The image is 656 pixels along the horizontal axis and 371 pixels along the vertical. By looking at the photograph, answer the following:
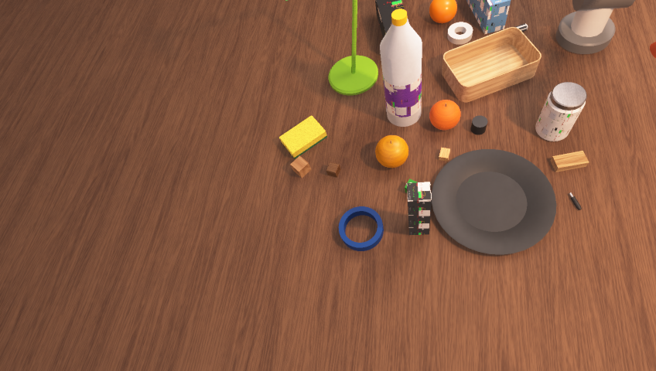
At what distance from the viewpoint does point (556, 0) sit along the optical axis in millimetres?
1132

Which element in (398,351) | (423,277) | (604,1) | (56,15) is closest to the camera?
(398,351)

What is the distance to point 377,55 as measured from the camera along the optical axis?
1166 millimetres

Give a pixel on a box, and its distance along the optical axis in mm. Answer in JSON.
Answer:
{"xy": [419, 208], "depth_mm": 770}

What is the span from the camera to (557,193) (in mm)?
877

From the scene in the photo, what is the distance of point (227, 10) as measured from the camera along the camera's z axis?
4.586 feet

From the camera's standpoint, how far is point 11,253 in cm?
108.9

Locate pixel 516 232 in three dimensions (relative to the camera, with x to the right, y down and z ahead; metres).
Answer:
(0.395, 0.098, 0.847)

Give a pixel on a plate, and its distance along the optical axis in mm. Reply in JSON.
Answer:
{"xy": [493, 202], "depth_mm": 892}

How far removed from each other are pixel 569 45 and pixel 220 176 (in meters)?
0.96

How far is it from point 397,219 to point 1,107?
1.41 metres

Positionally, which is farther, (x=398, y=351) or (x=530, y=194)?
(x=530, y=194)

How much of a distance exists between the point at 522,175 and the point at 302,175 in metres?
0.51

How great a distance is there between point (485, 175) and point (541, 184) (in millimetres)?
117

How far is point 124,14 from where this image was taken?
150.7 centimetres

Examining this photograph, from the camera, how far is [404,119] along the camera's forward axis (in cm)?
100.7

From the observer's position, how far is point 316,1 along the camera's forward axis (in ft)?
4.36

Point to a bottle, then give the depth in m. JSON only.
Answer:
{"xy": [401, 71], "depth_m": 0.860}

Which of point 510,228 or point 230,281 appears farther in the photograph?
point 230,281

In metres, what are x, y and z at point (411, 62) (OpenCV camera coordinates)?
(0.174, -0.256, 0.844)
